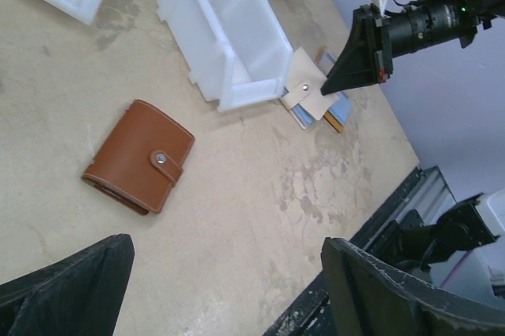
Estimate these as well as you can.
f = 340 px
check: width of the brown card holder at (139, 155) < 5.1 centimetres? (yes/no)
no

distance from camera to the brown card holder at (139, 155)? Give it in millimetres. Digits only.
332

